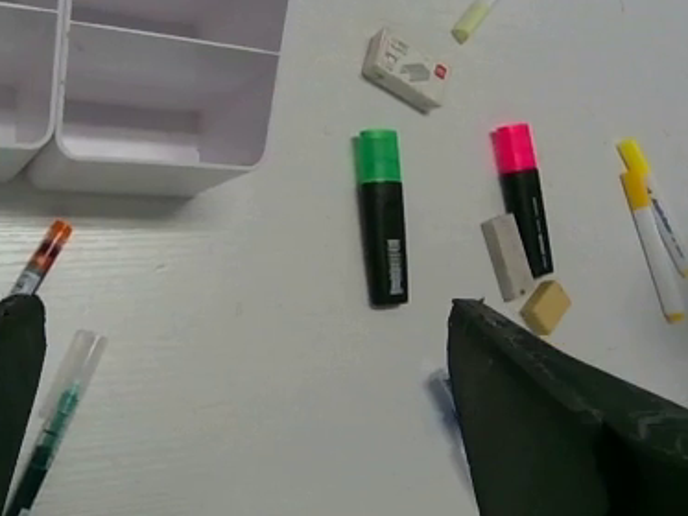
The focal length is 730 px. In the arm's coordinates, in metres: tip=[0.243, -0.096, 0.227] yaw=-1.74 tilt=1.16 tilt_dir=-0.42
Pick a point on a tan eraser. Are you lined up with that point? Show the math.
Tan eraser: pixel (550, 303)
Spot straight below the gripper: (24, 352)
Gap right in the picture: about 0.336 m
Gap up in the picture: about 0.039 m
Picture right, in the arm's axes = (cos(yaw), sin(yaw)) = (cos(-1.74), sin(-1.74)) = (-0.168, -0.986)
Picture up, in the arm's axes = (-sin(yaw), cos(yaw)) = (0.986, -0.168)
Move = gap right * picture right + gap up * picture up = 0.336 * (-0.168, -0.986) + 0.039 * (0.986, -0.168) = (-0.018, -0.338) m
New position = tip + move = (0.243, -0.096) + (-0.018, -0.338) = (0.225, -0.434) m
Length of the move = sqrt((-0.018)^2 + (-0.338)^2) = 0.338 m
Lined up (within 0.02 m)? 0.338 >= 0.02, so no
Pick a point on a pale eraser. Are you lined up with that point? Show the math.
Pale eraser: pixel (510, 260)
Spot straight below the gripper: (24, 352)
Gap right in the picture: about 0.302 m
Gap up in the picture: about 0.066 m
Picture right, in the arm's axes = (cos(yaw), sin(yaw)) = (cos(-1.74), sin(-1.74)) = (-0.168, -0.986)
Picture up, in the arm's axes = (-sin(yaw), cos(yaw)) = (0.986, -0.168)
Move = gap right * picture right + gap up * picture up = 0.302 * (-0.168, -0.986) + 0.066 * (0.986, -0.168) = (0.014, -0.309) m
New position = tip + move = (0.243, -0.096) + (0.014, -0.309) = (0.257, -0.405) m
Length of the move = sqrt(0.014^2 + (-0.309)^2) = 0.309 m
Lined up (within 0.02 m)? 0.309 >= 0.02, so no
